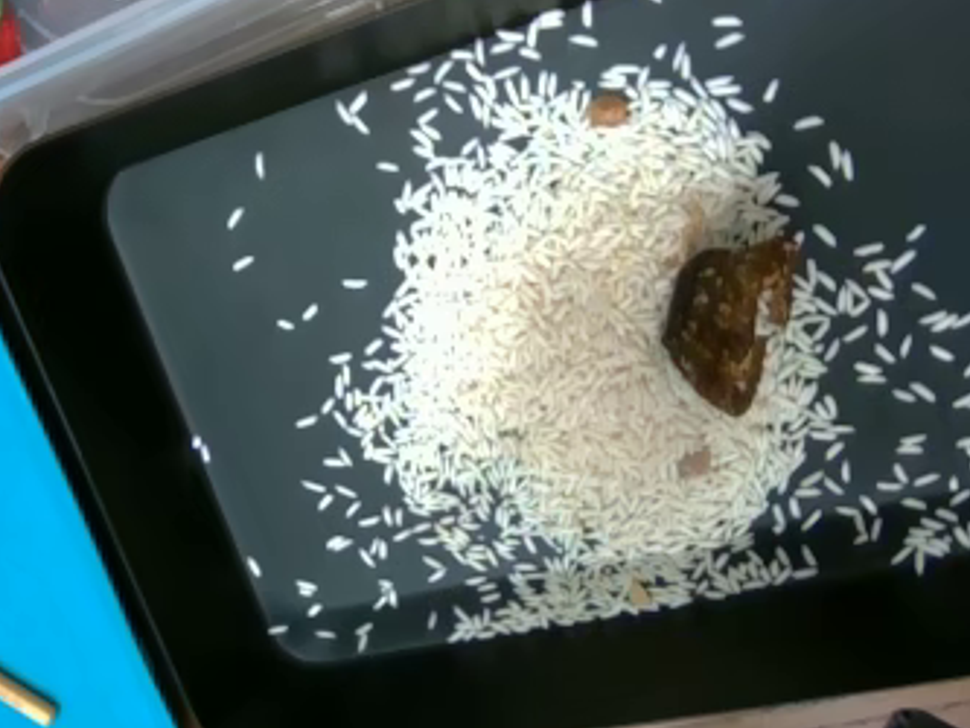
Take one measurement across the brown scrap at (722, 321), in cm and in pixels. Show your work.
Actual span ≈ 3.6 cm
Edge pixels: (694, 389), (754, 247)
Span in the image = √((754 − 694)² + (389 − 247)²) = 154 px
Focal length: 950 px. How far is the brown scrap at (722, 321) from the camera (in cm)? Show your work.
Depth = focal length × actual span ÷ span in the image = 950 × 3.6 ÷ 154 = 22.2 cm
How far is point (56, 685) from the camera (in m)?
0.336
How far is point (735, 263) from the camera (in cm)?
22.0
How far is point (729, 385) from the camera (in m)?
0.229
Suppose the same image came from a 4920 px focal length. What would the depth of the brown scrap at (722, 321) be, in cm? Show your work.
Depth = focal length × actual span ÷ span in the image = 4920 × 3.6 ÷ 154 = 115.0 cm
